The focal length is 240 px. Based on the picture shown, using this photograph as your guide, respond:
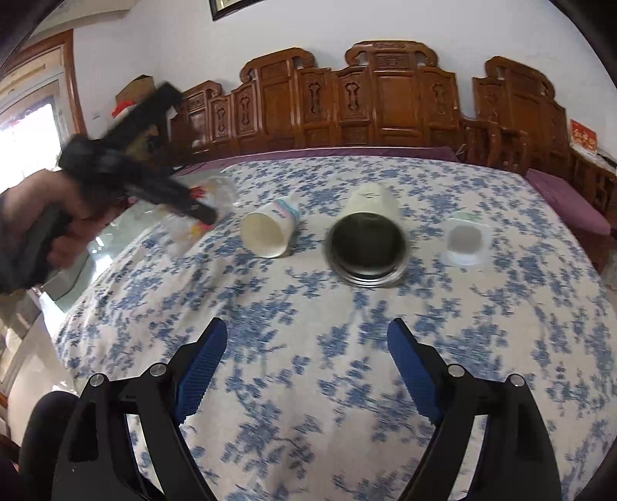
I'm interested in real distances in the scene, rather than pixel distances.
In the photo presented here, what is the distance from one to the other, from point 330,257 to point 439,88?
128.7 cm

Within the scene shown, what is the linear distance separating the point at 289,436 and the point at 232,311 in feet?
0.52

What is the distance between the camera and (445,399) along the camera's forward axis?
0.202 feet

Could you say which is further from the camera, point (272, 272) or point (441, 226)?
point (441, 226)

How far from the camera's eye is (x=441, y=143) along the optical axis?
1006 mm

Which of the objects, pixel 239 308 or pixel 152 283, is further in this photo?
pixel 152 283

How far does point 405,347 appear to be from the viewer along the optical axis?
0.317 ft

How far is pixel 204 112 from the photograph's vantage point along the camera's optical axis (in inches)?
56.13

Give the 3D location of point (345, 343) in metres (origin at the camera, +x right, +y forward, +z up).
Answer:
(0.036, 0.212, -0.079)

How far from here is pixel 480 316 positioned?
7.83 inches

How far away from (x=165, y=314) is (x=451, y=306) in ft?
1.16

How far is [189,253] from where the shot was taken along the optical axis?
379 millimetres

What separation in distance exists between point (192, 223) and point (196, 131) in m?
1.79

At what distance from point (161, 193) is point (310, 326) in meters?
0.18

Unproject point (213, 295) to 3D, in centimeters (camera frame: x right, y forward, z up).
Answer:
(-12.2, 29.0, -4.6)

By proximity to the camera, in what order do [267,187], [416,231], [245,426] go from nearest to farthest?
[245,426], [416,231], [267,187]

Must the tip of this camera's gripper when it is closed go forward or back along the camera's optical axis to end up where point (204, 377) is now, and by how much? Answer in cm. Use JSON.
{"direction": "back", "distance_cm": 4.4}

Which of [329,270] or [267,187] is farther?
[267,187]

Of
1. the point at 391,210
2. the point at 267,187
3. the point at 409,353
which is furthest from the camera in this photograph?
the point at 267,187

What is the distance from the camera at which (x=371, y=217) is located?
0.21m

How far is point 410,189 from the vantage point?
44.1cm

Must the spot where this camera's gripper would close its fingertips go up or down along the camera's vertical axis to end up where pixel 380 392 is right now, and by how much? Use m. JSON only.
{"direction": "down", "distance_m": 0.074}

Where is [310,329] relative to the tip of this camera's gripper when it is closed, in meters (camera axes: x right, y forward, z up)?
(0.003, 0.103, -0.033)

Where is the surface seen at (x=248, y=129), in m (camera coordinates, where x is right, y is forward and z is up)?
(-0.390, 1.382, 0.870)

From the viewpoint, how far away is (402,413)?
149mm

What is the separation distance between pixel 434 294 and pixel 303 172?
18.59 inches

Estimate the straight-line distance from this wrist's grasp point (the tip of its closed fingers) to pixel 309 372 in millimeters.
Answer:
92
